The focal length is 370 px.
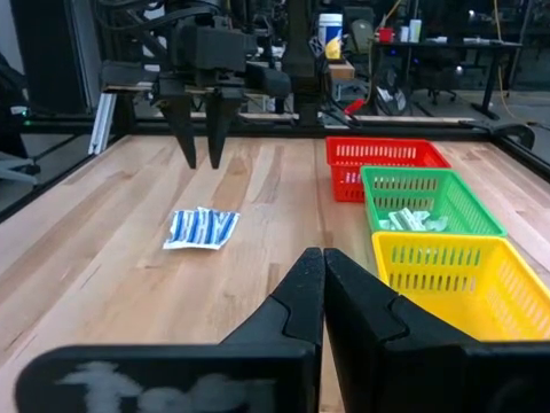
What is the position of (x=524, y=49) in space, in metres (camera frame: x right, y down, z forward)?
(2.606, -1.636, 3.734)

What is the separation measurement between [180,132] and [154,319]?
17.7 centimetres

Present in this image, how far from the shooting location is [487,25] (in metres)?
3.468

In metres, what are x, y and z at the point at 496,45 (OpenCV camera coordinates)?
(2.134, -1.550, 3.455)

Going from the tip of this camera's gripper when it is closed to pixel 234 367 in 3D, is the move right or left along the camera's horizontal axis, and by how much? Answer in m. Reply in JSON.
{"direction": "left", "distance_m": 0.020}

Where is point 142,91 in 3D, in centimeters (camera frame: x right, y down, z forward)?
(-12.4, -10.8, 35.7)

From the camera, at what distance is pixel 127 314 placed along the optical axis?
1.021 ft

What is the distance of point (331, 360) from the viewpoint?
26.9 cm

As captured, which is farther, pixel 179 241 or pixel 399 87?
pixel 399 87

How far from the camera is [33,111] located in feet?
2.669

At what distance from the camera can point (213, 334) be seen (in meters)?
0.291

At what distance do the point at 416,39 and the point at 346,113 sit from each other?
3063 mm

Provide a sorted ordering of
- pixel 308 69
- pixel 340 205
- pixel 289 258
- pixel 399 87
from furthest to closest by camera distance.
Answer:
pixel 399 87
pixel 308 69
pixel 340 205
pixel 289 258

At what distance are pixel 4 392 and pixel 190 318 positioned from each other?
0.125m

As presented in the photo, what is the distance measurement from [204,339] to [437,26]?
391.2 centimetres

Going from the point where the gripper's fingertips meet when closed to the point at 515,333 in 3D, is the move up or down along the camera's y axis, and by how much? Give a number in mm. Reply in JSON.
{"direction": "down", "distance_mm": 75}

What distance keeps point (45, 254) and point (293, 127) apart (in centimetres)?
48.6

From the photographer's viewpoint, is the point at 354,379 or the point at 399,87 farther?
the point at 399,87

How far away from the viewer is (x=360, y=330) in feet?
0.232

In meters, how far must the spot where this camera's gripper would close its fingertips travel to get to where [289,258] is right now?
0.272

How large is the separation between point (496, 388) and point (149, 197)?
0.508m

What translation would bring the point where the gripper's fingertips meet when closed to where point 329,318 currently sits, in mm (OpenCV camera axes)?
(-2, 10, -14)

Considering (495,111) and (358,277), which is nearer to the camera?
(358,277)

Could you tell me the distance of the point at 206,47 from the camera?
314 mm

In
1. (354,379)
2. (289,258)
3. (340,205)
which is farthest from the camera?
(340,205)

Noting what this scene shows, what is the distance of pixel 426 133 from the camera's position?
72.0cm

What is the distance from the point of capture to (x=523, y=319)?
0.258 m
